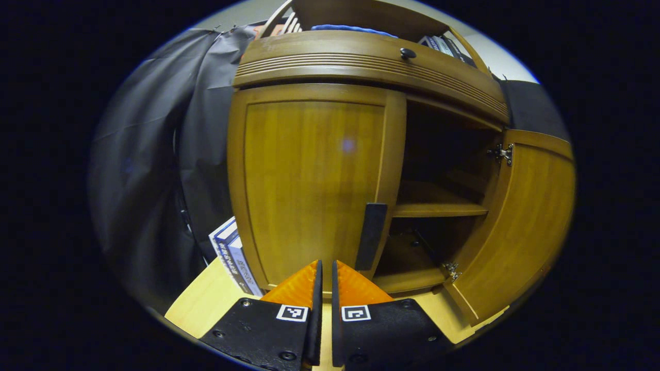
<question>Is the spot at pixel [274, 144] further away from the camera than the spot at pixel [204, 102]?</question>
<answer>no</answer>
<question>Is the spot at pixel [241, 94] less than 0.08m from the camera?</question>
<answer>no</answer>
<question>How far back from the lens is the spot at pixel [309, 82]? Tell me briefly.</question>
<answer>Roughly 0.184m.</answer>
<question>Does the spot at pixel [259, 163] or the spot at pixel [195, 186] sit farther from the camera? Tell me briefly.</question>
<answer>The spot at pixel [195, 186], by depth.</answer>
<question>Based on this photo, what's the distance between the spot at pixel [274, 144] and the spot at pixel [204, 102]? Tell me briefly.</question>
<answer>That's roughly 0.518m.</answer>
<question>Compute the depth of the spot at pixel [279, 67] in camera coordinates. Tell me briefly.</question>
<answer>Estimated at 0.169m.</answer>
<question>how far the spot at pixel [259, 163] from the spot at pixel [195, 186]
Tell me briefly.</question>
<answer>Close to 0.468m.</answer>
